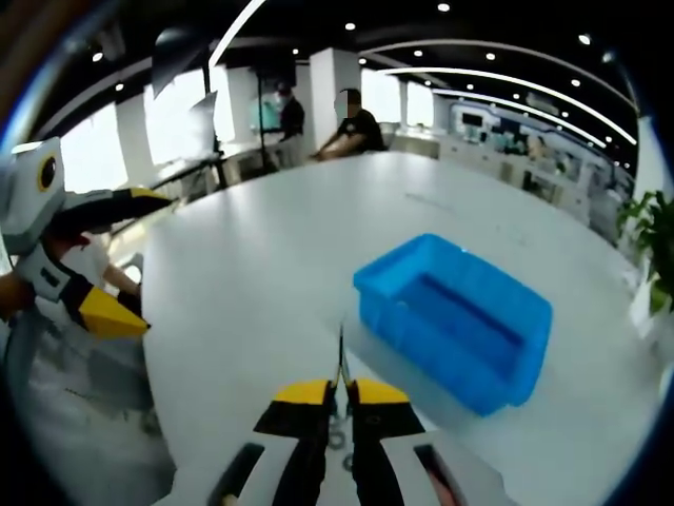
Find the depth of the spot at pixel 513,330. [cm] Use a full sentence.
The z-distance from the camera to the spot at pixel 513,330 is 17.9 centimetres.
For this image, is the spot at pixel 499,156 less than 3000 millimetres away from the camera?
yes
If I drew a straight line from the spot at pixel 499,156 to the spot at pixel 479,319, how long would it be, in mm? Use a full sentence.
The vector from the spot at pixel 499,156 to the spot at pixel 479,319 has a length of 2473 millimetres.
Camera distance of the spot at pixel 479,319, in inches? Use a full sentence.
In camera coordinates, the spot at pixel 479,319 has a depth of 7.9 inches.
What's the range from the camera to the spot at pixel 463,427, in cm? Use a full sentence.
The spot at pixel 463,427 sits 12.3 centimetres from the camera.
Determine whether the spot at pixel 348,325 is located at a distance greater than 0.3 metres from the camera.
no
